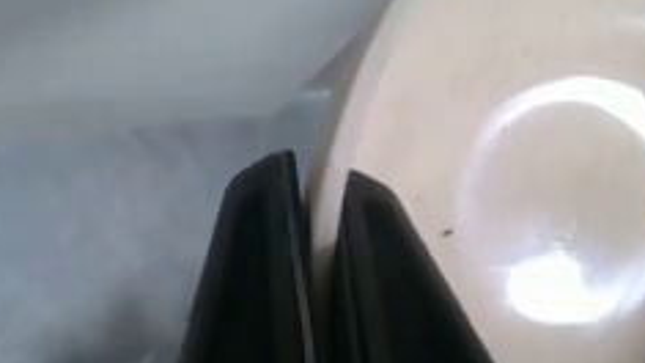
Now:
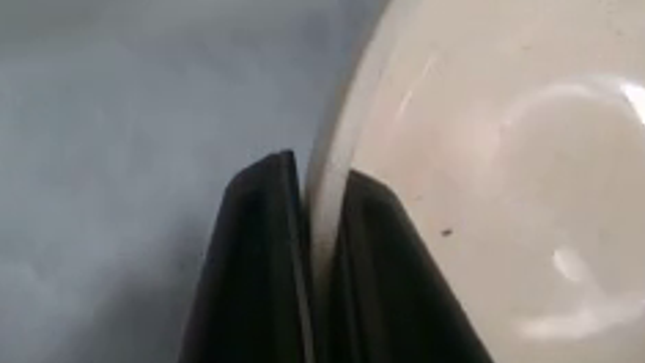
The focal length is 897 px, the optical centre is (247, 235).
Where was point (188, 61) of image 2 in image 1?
[133, 150]
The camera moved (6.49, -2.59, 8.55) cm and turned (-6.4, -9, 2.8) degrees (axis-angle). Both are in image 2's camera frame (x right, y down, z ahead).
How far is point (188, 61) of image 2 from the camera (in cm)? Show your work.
In image 1: (133, 150)
Lens distortion: small
With the camera's turn undone = (133, 150) rotated by (6.4, 9, -2.8) degrees = (267, 51)
Parallax in x = 267 - 188 = 79 px
Pixels from centre = 267 - 247 = 20 px
Depth = (focal length × move right - pixels from centre × move ahead) / parallax = (897 × 6.49 - 20 × 8.55) / 79 = (5821.53 - 171) / 79 = 5650.53 / 79 = 71.5 cm
